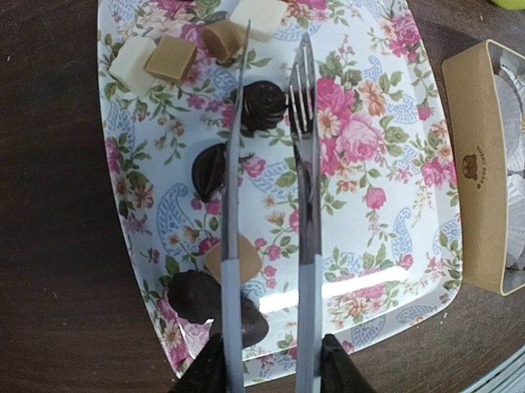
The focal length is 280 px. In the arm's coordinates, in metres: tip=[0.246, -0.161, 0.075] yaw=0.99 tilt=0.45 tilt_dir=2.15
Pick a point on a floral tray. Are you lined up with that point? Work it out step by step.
Floral tray: pixel (385, 270)
Where the gripper would land: (252, 292)
Error right in the image: about 0.091 m
Error up in the image: about 0.006 m
Image right, in the arm's axes = (cos(yaw), sin(yaw)) = (cos(0.99), sin(0.99)) = (0.549, 0.836)
Image up, in the arm's axes = (-sin(yaw), cos(yaw)) = (-0.836, 0.549)
Move = error right * image right + error up * image up = 0.091 * (0.549, 0.836) + 0.006 * (-0.836, 0.549) = (0.045, 0.079) m
New position = tip + move = (0.246, -0.161) + (0.045, 0.079) = (0.291, -0.082) m
Length of the move = sqrt(0.045^2 + 0.079^2) = 0.091 m
Lined up (within 0.02 m)? 0.091 >= 0.02, so no
